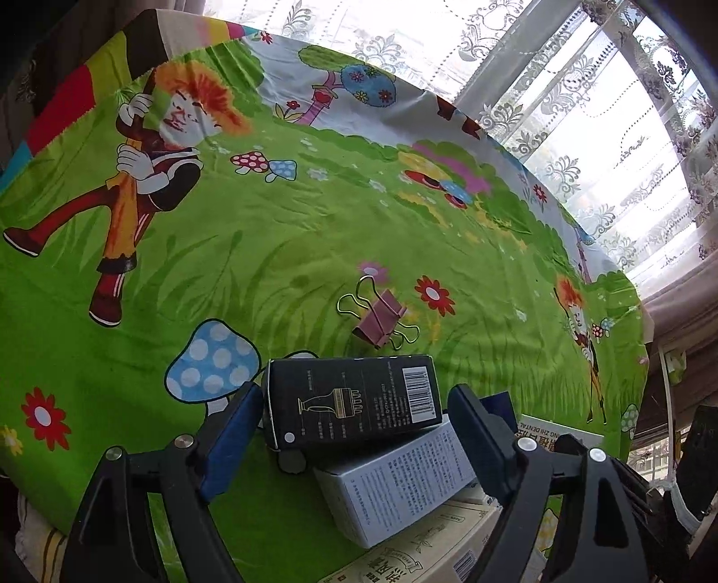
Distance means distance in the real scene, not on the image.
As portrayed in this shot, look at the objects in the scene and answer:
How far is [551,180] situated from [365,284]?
0.579 meters

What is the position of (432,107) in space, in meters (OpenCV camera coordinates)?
(0.130, -0.335, 0.353)

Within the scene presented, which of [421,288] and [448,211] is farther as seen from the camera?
[448,211]

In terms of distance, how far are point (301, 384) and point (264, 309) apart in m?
0.067

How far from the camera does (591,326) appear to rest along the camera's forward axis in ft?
1.228

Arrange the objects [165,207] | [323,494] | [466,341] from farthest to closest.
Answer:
[466,341] → [165,207] → [323,494]

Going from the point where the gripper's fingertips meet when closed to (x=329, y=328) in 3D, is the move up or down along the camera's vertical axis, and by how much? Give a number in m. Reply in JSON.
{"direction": "up", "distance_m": 0.023}

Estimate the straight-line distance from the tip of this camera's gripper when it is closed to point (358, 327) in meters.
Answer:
0.037

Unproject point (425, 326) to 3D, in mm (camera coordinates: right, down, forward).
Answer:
(53, 12, 203)

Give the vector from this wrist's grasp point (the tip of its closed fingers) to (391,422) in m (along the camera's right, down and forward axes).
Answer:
(0.017, 0.016, -0.013)

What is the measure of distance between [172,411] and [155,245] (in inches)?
4.26

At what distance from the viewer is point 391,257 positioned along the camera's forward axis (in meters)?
0.222

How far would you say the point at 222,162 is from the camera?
0.650 feet

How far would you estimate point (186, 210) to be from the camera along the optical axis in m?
0.166

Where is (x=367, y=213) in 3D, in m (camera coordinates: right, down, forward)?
(0.012, -0.087, 0.236)

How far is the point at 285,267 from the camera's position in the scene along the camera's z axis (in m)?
0.178

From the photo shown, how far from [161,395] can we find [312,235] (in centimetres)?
14.8

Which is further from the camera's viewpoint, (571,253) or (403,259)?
(571,253)

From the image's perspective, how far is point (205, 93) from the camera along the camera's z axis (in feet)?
0.604

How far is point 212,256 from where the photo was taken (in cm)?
16.0

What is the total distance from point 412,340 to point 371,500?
11.6cm

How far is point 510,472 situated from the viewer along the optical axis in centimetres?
6.1

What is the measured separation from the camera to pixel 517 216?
38.1 cm

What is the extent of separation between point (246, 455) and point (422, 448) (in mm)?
88

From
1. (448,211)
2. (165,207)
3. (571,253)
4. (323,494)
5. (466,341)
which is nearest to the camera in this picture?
(323,494)

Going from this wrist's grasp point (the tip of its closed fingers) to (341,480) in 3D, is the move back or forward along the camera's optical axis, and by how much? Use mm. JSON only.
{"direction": "back", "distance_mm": 31}

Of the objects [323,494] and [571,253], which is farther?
[571,253]
